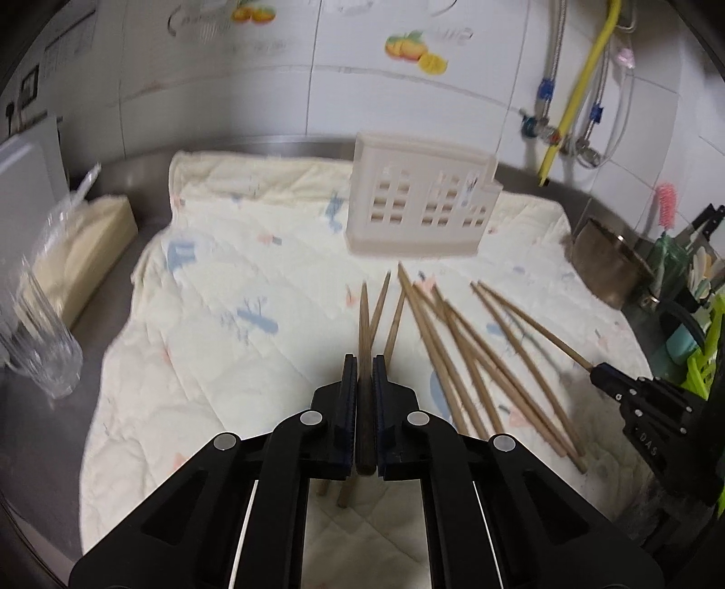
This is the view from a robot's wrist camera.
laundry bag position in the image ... Not in this picture
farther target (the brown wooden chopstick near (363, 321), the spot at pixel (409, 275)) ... The spot at pixel (409, 275)
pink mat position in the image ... No pink mat visible
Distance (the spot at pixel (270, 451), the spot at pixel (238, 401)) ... 147 millimetres
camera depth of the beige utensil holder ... 300 millimetres
